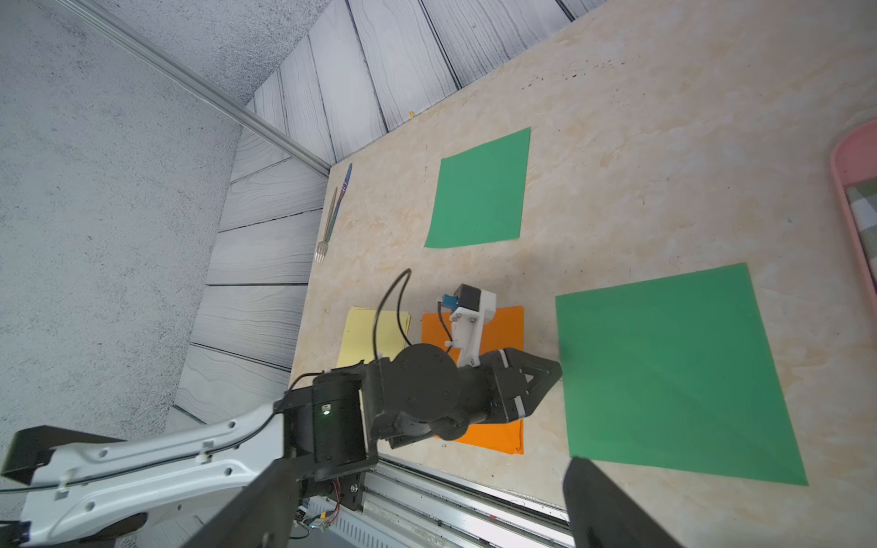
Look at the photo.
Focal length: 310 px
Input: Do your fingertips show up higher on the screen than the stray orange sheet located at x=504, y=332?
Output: No.
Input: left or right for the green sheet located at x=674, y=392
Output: Right, I think.
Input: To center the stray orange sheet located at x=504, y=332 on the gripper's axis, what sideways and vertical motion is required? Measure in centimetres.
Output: Move 10.0 cm to the right and 16.9 cm down.
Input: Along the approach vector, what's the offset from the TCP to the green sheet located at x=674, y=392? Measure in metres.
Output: It's 0.180 m.
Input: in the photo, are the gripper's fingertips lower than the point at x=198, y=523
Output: No.
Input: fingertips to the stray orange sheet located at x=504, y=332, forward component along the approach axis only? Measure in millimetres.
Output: Approx. 313 mm.
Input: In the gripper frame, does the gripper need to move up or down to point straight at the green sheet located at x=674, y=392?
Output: In the tool frame, the vertical direction toward the green sheet located at x=674, y=392 is down.
